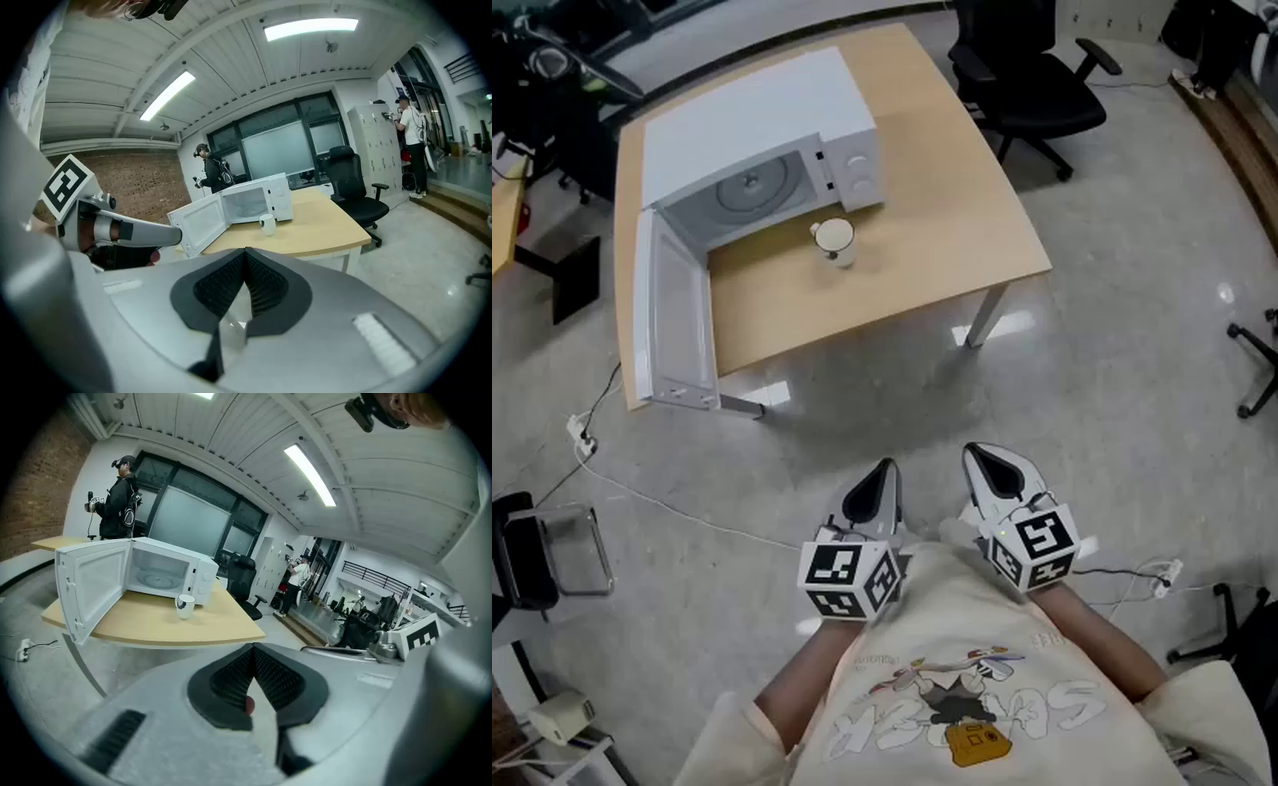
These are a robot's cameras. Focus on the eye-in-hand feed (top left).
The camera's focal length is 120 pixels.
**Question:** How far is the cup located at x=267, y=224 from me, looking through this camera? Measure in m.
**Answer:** 0.538 m

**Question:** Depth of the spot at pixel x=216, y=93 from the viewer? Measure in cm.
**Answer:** 196.4 cm

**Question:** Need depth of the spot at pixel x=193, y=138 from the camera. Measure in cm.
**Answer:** 316.2 cm

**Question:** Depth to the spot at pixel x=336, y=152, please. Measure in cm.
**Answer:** 117.6 cm

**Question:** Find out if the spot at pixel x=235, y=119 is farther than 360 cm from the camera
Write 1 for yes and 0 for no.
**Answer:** 0

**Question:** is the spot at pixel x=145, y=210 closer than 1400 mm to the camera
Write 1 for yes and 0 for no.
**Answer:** 0

